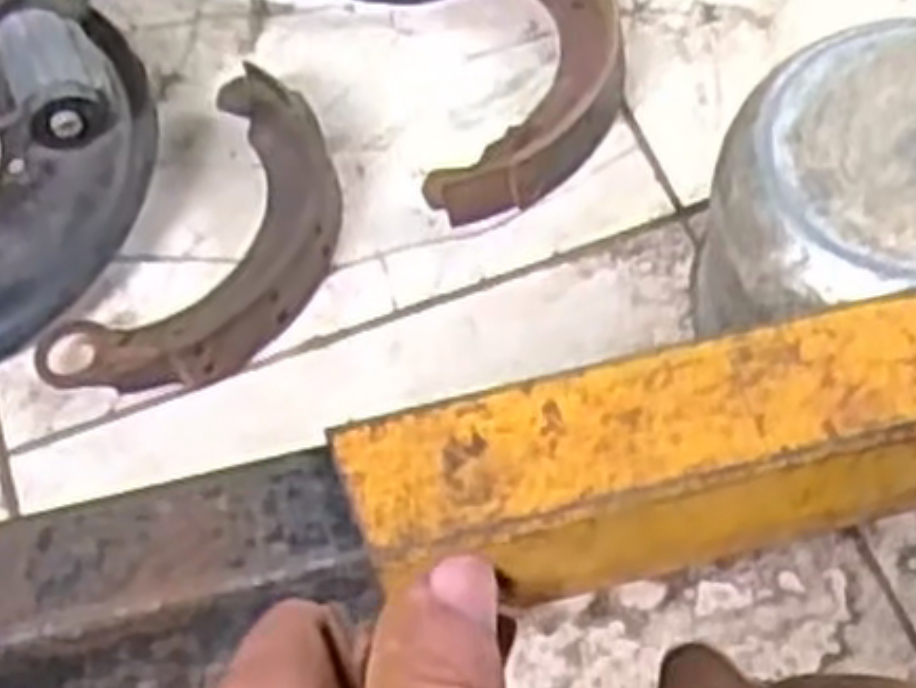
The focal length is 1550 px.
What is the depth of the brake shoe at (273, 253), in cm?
88.9
